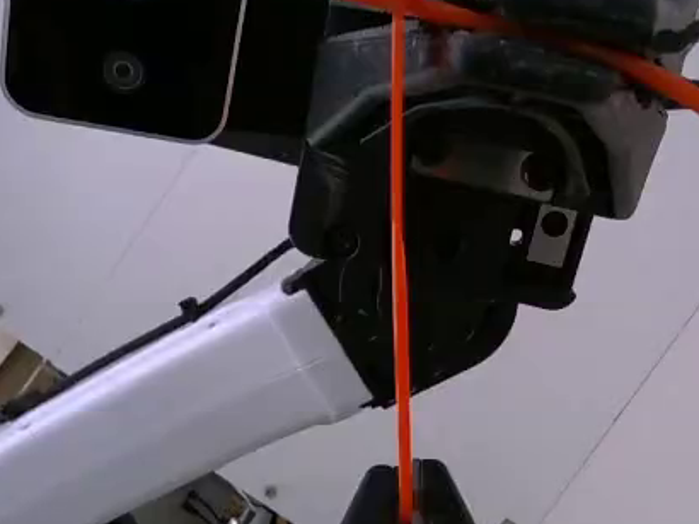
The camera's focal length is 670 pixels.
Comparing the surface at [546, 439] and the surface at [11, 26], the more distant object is the surface at [546, 439].
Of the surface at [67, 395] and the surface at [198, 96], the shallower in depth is the surface at [198, 96].
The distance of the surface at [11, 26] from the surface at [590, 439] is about 797mm.
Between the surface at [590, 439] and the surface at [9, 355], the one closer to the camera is the surface at [590, 439].
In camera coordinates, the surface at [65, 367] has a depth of 831mm.
